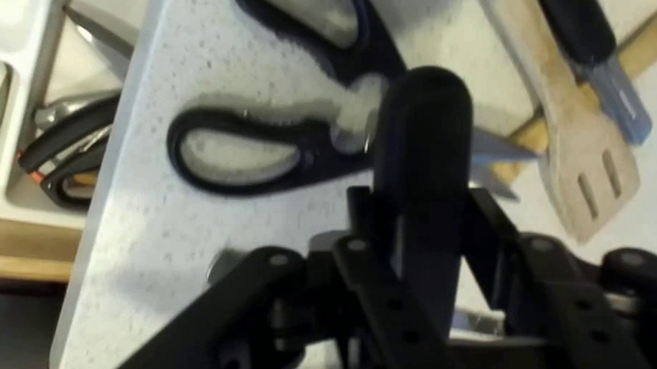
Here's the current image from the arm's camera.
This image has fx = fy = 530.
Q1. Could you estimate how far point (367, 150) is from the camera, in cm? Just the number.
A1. 25.3

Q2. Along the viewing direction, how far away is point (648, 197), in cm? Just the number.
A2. 38.5

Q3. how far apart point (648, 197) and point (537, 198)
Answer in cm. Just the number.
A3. 11.5

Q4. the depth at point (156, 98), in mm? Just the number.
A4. 208

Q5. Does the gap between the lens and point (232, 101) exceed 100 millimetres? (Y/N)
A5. Y.

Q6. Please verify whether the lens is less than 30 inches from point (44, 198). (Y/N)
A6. Y.

